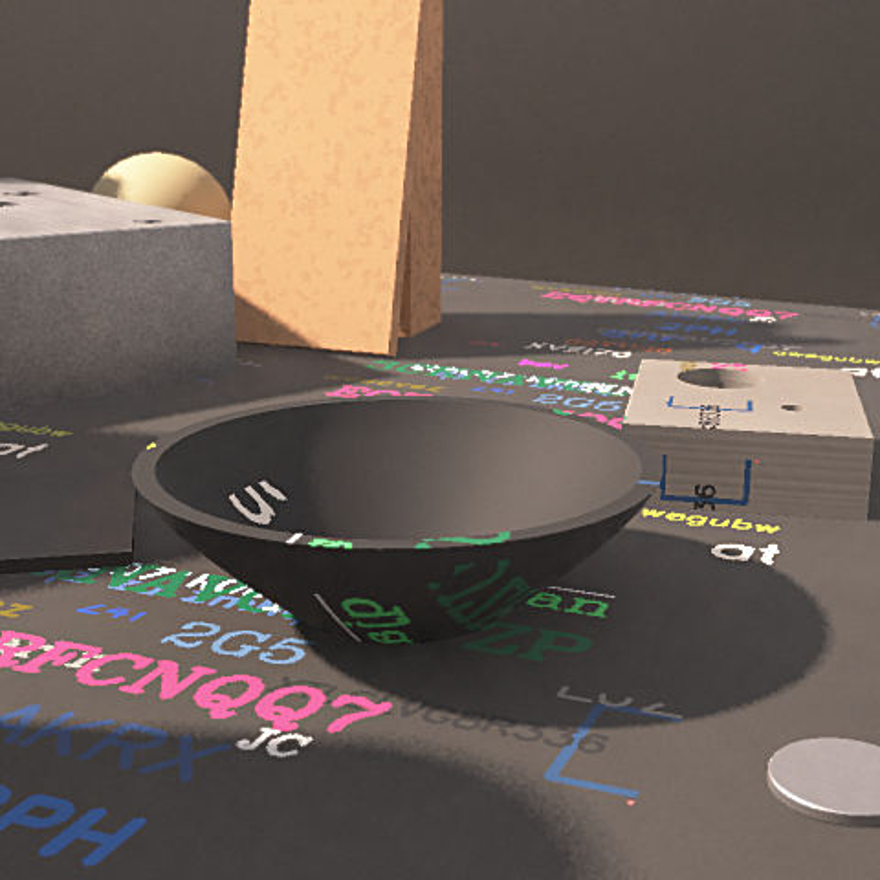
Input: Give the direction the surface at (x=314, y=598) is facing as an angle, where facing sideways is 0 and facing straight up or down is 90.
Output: 46 degrees
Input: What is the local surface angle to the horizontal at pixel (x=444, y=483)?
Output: 44 degrees
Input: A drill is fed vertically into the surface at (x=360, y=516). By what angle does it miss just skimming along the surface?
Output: 49 degrees
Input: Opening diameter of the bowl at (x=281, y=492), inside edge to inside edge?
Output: 9 centimetres
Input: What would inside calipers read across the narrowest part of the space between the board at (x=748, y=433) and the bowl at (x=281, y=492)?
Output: 3 centimetres
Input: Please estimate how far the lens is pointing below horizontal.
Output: 16 degrees
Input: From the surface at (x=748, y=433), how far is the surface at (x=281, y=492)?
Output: 11 centimetres
